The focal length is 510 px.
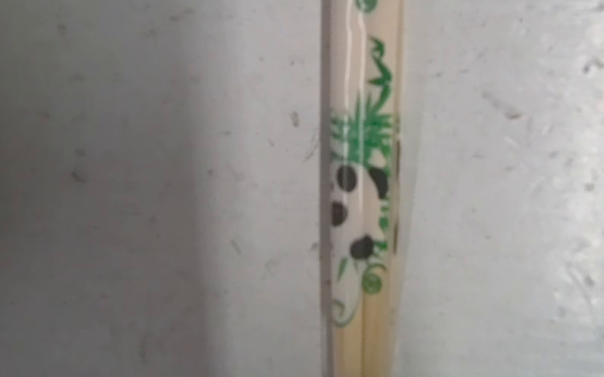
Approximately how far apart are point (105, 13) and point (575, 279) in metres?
0.088

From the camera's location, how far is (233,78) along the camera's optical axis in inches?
3.25

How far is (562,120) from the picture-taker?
78mm

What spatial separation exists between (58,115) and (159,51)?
0.021 m

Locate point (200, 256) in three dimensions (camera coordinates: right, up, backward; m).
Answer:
(-0.017, -0.011, -0.092)

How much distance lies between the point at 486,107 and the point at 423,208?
0.062ft

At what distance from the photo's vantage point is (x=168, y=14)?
0.081 meters

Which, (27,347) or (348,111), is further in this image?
(27,347)

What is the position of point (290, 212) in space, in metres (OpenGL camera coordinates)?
(-0.001, -0.004, -0.088)

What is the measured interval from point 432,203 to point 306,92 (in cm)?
2.7

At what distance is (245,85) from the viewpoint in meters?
0.083

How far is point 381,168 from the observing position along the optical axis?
3.20 inches

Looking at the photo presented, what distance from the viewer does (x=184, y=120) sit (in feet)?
0.281

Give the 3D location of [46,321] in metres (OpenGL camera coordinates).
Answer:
(-0.046, -0.023, -0.100)

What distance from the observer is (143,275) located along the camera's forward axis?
0.095 metres

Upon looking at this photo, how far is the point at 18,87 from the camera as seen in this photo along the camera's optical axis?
0.286 ft

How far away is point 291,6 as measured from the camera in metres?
0.078

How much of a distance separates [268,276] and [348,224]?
0.018 meters

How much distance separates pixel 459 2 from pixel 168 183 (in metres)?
0.056
